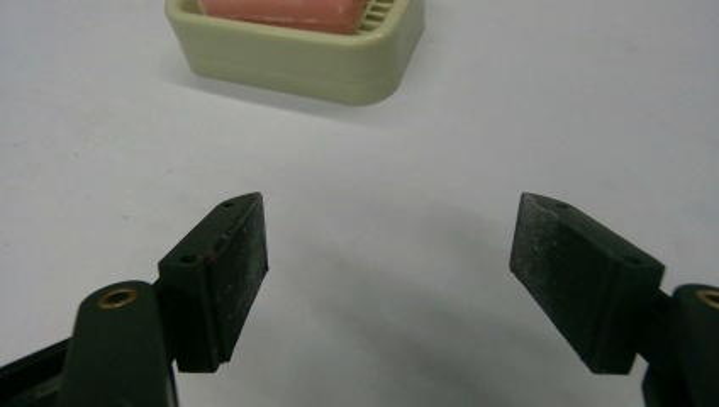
In this photo, of the surface at 470,328 and the surface at 77,217, the one closer to the camera is the surface at 470,328.
The camera sees the surface at 353,304 at a depth of 12.9 centimeters.
Along the camera's viewing axis, the surface at 265,256 is 10.4 centimeters out.
As the crow flies, the surface at 175,268 to the surface at 77,217 is 12.9 centimeters.
The surface at 324,73 appears at a camera distance of 17.0 centimeters.
